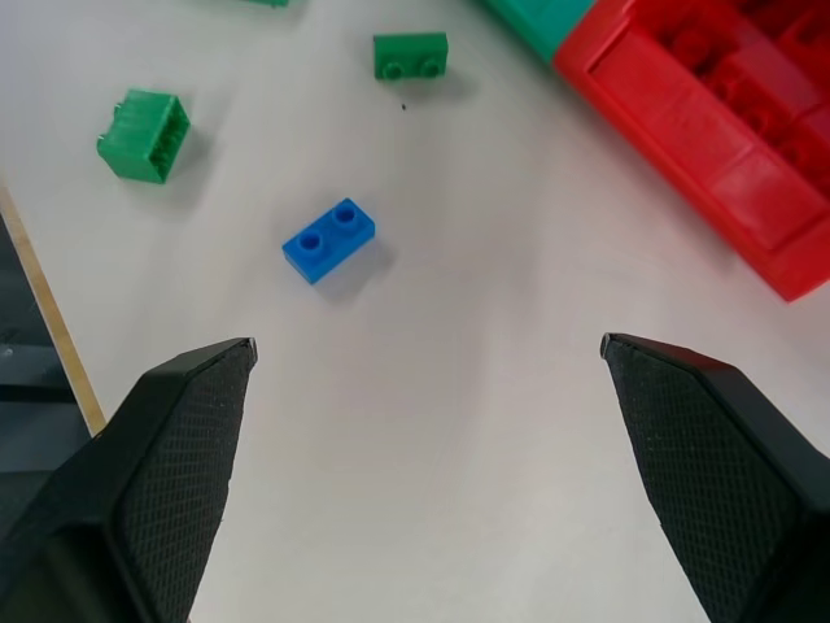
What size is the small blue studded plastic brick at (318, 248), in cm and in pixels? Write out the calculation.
Actual size: about 3.4 cm
Endpoints: (294, 267), (364, 213)
Size in pixels = sqrt((364 - 294)^2 + (267 - 213)^2) = 88 px
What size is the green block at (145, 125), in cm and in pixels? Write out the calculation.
Actual size: about 3.6 cm
Endpoints: (124, 177), (160, 93)
Size in pixels = sqrt((160 - 124)^2 + (177 - 93)^2) = 91 px
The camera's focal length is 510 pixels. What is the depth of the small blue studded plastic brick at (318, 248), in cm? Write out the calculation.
Depth = focal length * actual size / size in pixels = 510 * 3.4 / 88 = 19.7 cm
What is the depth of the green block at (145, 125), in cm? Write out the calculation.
Depth = focal length * actual size / size in pixels = 510 * 3.6 / 91 = 20.2 cm
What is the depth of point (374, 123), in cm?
22.6
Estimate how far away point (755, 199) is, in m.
0.17
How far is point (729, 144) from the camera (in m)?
0.18
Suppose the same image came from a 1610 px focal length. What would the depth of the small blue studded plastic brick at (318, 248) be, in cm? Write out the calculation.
Depth = focal length * actual size / size in pixels = 1610 * 3.4 / 88 = 62.2 cm
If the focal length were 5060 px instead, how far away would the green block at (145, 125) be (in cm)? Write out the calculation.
Depth = focal length * actual size / size in pixels = 5060 * 3.6 / 91 = 200.2 cm
